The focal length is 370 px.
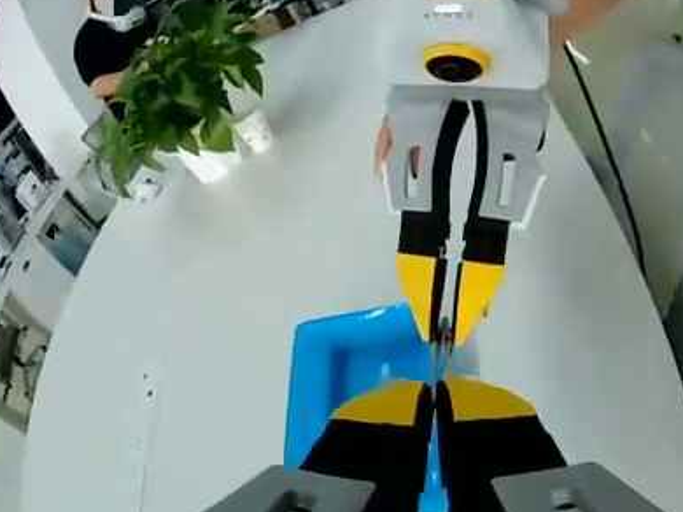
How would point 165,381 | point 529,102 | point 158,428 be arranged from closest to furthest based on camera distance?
point 529,102 → point 158,428 → point 165,381

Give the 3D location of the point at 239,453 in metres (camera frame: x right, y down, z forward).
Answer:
(-0.116, 0.201, 0.335)

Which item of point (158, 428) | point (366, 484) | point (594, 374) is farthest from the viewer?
point (158, 428)

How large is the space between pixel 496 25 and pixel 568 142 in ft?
1.152

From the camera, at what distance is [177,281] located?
57.0 centimetres

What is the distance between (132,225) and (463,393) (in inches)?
36.98

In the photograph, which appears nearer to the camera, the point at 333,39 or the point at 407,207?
the point at 407,207

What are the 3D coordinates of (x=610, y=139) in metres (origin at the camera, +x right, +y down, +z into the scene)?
(0.289, -0.125, 0.311)

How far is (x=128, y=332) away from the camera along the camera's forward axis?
0.559m

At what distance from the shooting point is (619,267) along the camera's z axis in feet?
0.852

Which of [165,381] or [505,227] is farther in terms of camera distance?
[165,381]

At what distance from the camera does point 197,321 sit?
0.487m

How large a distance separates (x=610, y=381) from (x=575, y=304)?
7.6cm

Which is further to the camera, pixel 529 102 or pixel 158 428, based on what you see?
pixel 158 428

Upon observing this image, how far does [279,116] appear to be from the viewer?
78.8 cm

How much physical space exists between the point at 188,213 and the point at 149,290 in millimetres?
179

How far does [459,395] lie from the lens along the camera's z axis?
9.8 centimetres

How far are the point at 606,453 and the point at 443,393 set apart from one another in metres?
0.199

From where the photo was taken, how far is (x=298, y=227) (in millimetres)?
502

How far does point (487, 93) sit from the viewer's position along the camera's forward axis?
15.5 cm

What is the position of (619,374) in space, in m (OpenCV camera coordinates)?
(0.202, 0.099, 0.214)

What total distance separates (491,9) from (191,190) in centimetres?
77.0

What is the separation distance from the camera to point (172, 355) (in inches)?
18.50
